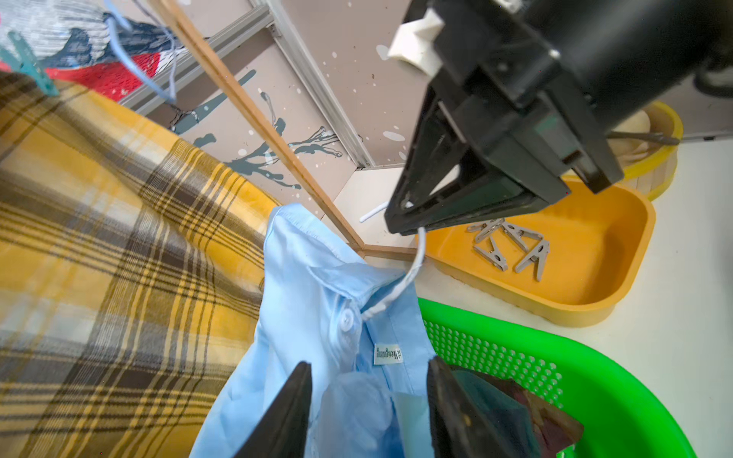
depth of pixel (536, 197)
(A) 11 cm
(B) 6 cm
(A) 11 cm
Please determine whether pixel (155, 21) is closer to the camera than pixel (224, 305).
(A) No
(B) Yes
(A) No
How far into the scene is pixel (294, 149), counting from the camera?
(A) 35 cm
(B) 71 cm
(B) 71 cm
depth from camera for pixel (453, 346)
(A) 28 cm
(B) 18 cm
(A) 28 cm
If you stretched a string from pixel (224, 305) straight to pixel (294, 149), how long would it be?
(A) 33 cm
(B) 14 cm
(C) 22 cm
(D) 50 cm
(D) 50 cm
